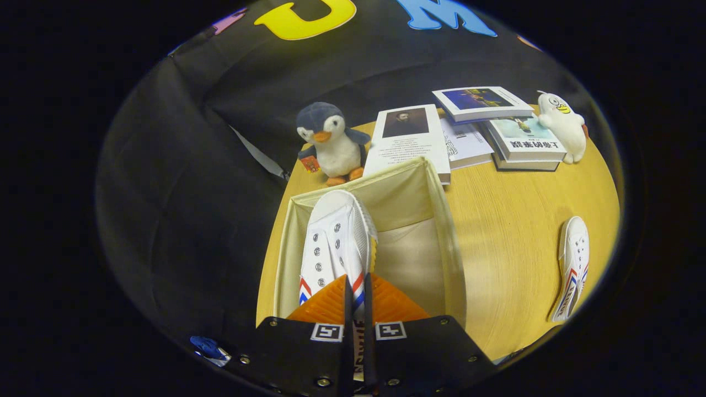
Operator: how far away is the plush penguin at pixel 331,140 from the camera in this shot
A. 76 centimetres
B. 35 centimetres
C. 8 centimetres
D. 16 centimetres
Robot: B
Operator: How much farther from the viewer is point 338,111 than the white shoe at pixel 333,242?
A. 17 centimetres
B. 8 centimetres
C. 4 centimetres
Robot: A
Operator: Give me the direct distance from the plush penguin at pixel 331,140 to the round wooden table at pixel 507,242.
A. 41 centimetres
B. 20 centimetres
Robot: A
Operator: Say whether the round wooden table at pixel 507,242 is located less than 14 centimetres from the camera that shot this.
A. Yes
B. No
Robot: B
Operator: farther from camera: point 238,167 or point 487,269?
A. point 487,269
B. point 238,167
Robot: B
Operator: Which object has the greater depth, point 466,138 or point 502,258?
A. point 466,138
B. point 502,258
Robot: A
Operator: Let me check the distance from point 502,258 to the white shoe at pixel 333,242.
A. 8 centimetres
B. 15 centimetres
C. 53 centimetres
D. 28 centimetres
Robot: D
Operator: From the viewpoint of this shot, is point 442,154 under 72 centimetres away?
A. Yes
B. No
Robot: A
